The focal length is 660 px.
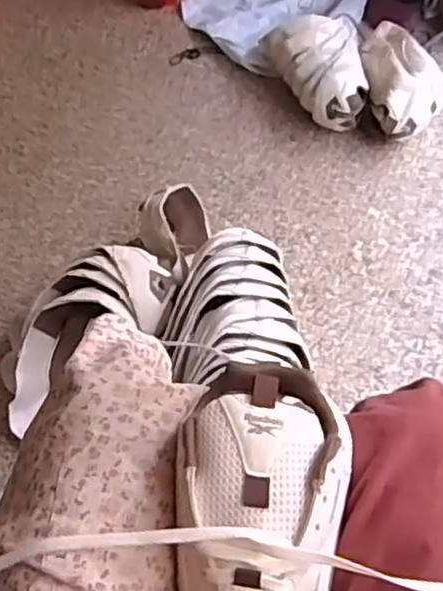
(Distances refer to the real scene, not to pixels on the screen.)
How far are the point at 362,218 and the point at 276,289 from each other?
0.918ft

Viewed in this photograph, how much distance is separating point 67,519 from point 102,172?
87.6 cm

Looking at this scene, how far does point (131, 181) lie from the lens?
118.8cm

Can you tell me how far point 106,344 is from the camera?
20.93 inches

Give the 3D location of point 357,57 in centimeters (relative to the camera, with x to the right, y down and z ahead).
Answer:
(24.1, -42.4, 119.0)

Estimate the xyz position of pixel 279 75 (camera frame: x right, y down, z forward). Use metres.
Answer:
(0.114, -0.435, 1.314)

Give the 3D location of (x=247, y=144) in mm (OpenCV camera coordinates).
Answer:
(48, -282, 1240)

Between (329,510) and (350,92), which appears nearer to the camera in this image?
(329,510)

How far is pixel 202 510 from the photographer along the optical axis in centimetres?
40.3

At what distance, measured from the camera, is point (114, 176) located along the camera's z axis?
1.194 metres

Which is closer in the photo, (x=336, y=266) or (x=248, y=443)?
(x=248, y=443)

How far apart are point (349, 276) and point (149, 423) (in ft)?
2.122

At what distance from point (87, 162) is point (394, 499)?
0.953 meters

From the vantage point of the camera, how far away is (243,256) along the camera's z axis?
92.5 centimetres

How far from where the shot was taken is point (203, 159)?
1.225 meters

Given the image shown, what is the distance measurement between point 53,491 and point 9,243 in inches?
30.36

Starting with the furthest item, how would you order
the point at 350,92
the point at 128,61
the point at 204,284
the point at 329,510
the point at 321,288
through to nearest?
the point at 128,61 > the point at 350,92 > the point at 321,288 > the point at 204,284 > the point at 329,510

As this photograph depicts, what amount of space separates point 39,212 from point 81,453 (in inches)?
31.42

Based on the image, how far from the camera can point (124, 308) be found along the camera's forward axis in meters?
0.900

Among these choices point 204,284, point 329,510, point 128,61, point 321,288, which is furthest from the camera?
point 128,61

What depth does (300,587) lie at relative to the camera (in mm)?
396

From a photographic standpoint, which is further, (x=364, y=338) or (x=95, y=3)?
(x=95, y=3)

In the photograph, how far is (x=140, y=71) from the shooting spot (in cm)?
139.2
